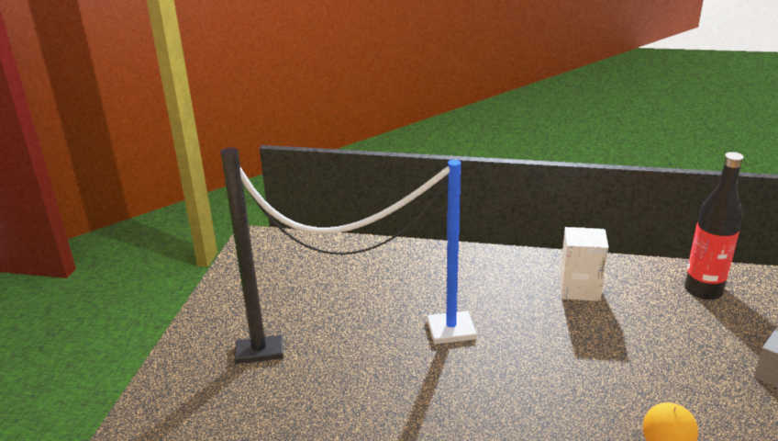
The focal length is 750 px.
From the lens, point column 567, row 216 is about 1.86 m away.
Point column 378, row 104 has a depth from the camera of 4.22 m.
The distance between the camera and the bottle seen at column 716, row 234 comes out to 1.42 m.
The range from the camera to point column 676, row 435 is 1.12 m.
Point column 2, row 203 and the bottle seen at column 716, row 234 are 2.68 m apart.
Of the box seen at column 583, row 264 and point column 111, row 28, the shallower in depth is the box seen at column 583, row 264.
